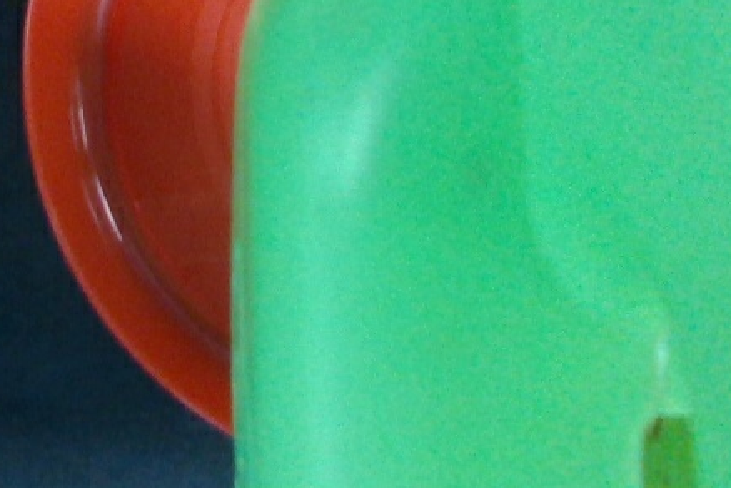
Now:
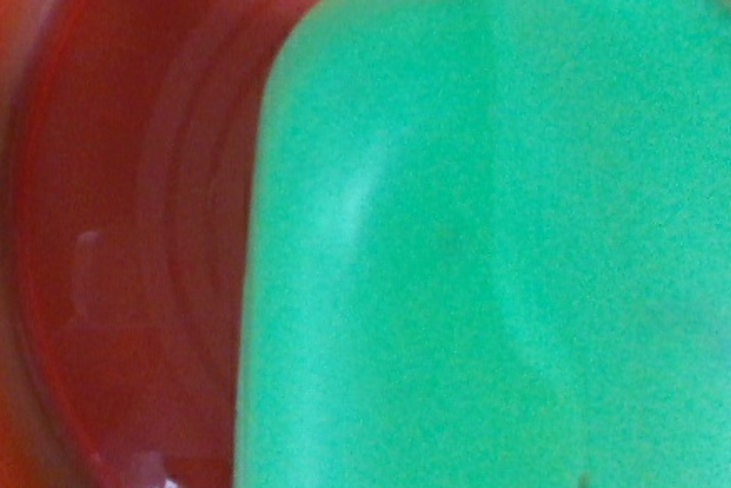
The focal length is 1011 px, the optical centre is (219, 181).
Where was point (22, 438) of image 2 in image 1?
[121, 243]
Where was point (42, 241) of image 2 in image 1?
[128, 108]
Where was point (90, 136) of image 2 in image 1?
[159, 32]
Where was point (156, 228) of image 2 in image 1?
[207, 97]
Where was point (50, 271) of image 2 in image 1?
[134, 129]
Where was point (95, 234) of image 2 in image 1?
[165, 102]
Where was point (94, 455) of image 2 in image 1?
[170, 257]
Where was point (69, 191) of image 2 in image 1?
[145, 72]
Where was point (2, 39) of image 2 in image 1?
out of view
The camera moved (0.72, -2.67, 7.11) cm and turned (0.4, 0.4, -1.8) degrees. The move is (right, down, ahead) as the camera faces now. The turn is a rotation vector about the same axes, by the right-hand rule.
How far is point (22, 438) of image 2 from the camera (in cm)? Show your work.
Match in image 1: (121, 243)
Lens distortion: small
Without the rotation = (121, 243) rotated by (-0.4, -0.4, 1.8) degrees = (112, 247)
Parallax in y = 247 - 438 = -191 px
Pixels from centre = 247 - 181 = 66 px
Depth = (focal length * move down - pixels from centre * move ahead) / parallax = (1011 * (-2.67) - 66 * 7.11) / (-191) = (-2699.37 - 469.26) / (-191) = -3168.63 / (-191) = 16.6 cm
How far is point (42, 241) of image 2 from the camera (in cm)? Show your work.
Match in image 1: (128, 108)
Lens distortion: small
Without the rotation = (128, 108) rotated by (-0.4, -0.4, 1.8) degrees = (123, 112)
Parallax in y = 112 - 241 = -129 px
Pixels from centre = 112 - 181 = -69 px
Depth = (focal length * move down - pixels from centre * move ahead) / parallax = (1011 * (-2.67) - (-69) * 7.11) / (-129) = (-2699.37 - (-490.59)) / (-129) = -2208.78 / (-129) = 17.1 cm
